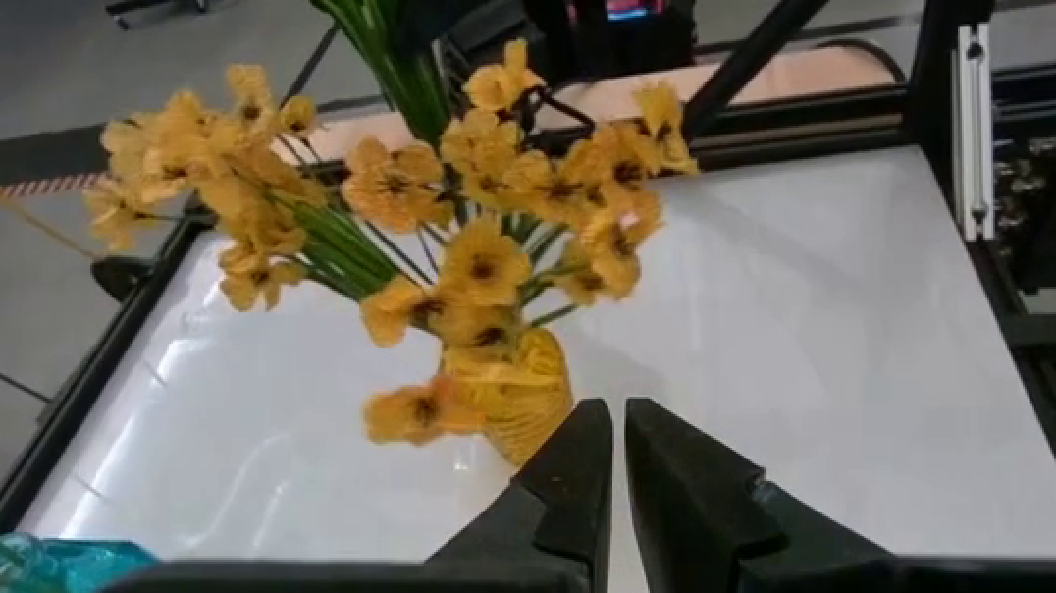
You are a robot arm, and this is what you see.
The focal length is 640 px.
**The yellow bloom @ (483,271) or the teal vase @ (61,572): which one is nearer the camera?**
The yellow bloom is nearer the lens.

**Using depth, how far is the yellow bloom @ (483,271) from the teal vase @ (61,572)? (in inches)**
~11.7 in

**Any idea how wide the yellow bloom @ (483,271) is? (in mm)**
I'd put it at 29 mm.

